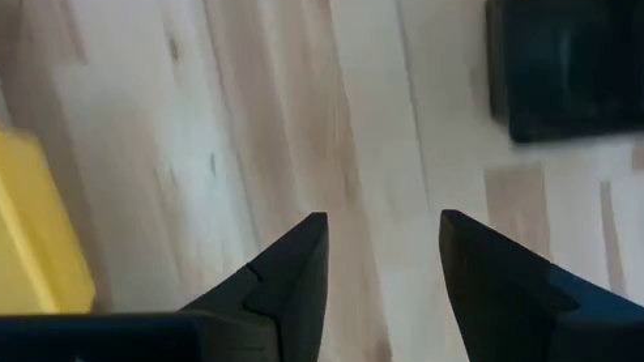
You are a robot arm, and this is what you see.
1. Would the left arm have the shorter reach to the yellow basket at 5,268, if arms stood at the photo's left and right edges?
Yes.
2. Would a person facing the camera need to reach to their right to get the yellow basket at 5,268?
Yes.
